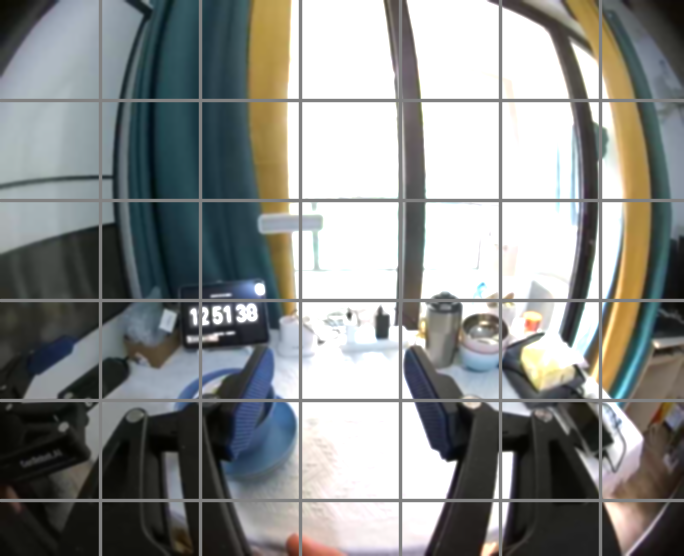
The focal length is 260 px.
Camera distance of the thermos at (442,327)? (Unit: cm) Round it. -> 54 centimetres
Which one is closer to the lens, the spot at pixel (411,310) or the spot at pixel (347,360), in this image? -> The spot at pixel (347,360)
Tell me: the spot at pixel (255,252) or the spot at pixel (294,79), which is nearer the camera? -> The spot at pixel (255,252)
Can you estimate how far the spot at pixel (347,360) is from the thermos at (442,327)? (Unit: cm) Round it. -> 25 centimetres
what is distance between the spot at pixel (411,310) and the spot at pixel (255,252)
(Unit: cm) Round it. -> 51 centimetres
